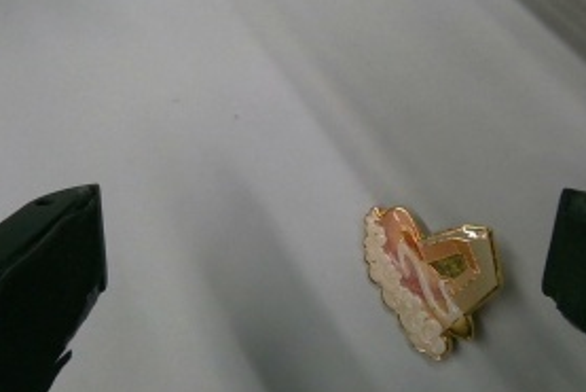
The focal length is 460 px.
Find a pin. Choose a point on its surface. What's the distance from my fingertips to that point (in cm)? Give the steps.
Where the fingertips would meet: pixel (312, 200), depth ~ 11.2 cm
Pin: pixel (434, 270), depth ~ 11.0 cm
Ahead = object depth - fingertip depth = 11.0 - 11.2 = -0.2 cm
Right of the fingertips ~ 2.9 cm
Down from the fingertips ~ 1.7 cm
Straight-line distance = sqrt(ahead**2 + right**2 + down**2) = sqrt((-0.2)**2 + 2.9**2 + 1.7**2) = 3.4 cm
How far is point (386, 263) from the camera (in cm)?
11.7
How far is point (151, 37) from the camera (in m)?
0.163
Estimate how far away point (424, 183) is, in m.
0.125
